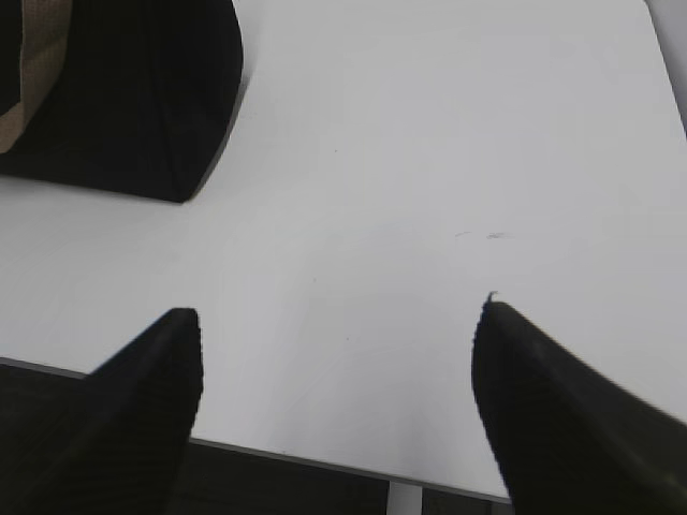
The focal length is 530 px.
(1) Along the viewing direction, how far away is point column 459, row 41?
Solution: That's 51.1cm.
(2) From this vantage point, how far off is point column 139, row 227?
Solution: Looks like 37.8cm.
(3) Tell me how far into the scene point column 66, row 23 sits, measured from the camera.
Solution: 30.3cm from the camera.
